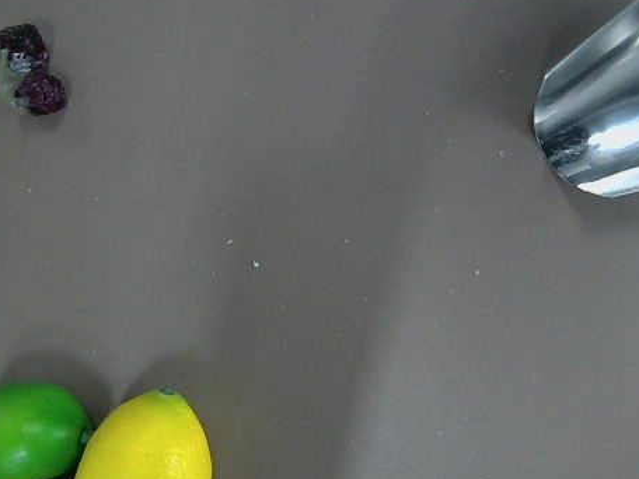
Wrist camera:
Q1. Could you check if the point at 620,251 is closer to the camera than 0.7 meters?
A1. Yes.

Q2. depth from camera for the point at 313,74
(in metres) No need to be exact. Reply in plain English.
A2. Its depth is about 0.35 meters.

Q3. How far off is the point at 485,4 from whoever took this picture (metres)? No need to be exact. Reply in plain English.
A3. Close to 0.33 meters.

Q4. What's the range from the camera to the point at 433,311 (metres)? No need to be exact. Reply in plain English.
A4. I'd estimate 0.34 meters.

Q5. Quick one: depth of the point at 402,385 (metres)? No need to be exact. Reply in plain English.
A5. 0.34 meters or so.

